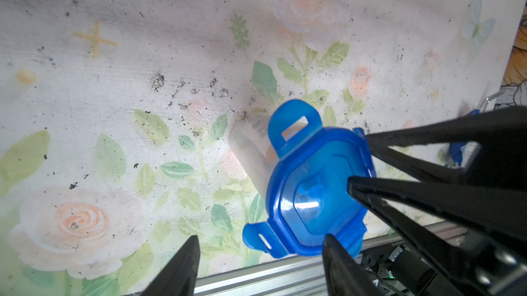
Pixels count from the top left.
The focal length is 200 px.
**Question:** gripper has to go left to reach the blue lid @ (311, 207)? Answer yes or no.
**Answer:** No.

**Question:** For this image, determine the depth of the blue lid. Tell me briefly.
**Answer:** Somewhere near 13.5 cm.

